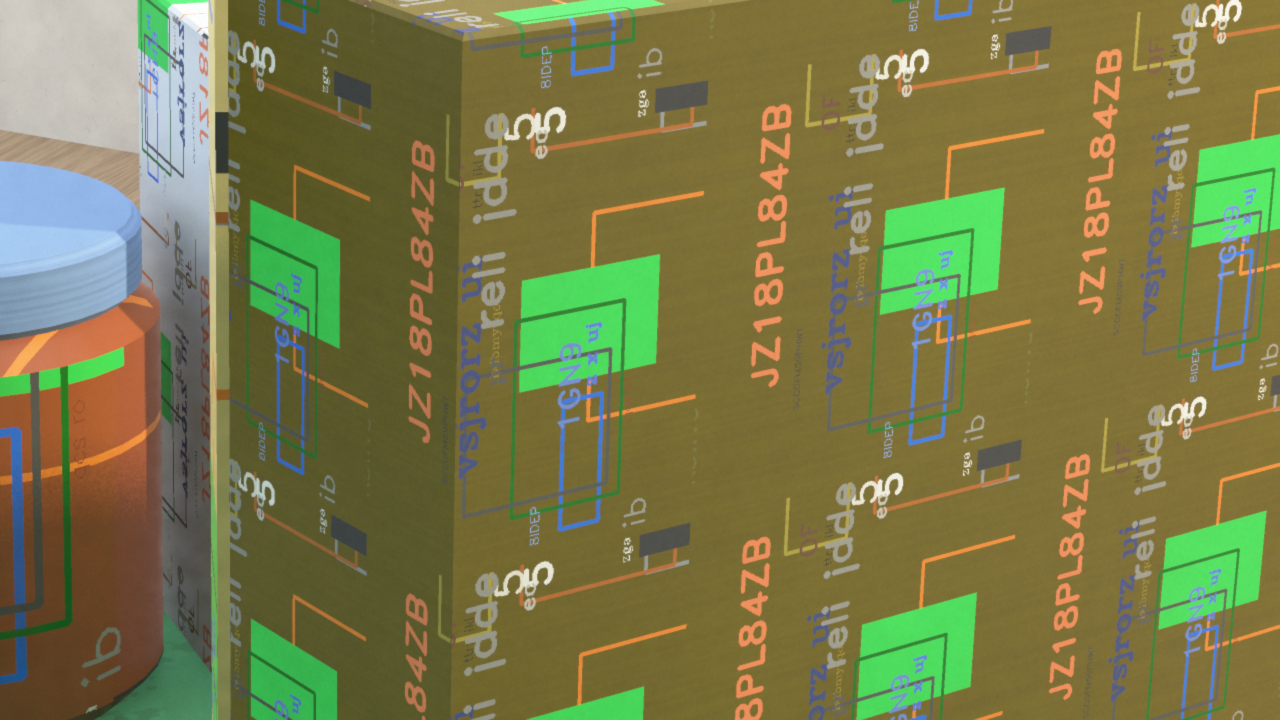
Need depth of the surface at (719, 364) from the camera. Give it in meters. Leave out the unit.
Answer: 0.466
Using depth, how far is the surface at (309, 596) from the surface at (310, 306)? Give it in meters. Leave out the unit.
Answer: 0.041
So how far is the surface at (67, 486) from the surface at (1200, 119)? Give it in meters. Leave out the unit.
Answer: 0.253
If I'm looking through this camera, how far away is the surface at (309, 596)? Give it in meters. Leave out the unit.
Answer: 0.477
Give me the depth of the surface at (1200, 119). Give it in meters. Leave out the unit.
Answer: 0.510
